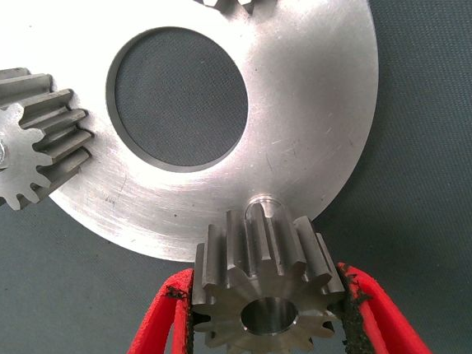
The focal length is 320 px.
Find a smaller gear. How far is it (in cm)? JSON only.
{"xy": [265, 295], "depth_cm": 8.2}
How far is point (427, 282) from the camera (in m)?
0.15
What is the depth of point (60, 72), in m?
0.11
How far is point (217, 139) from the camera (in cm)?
12.2
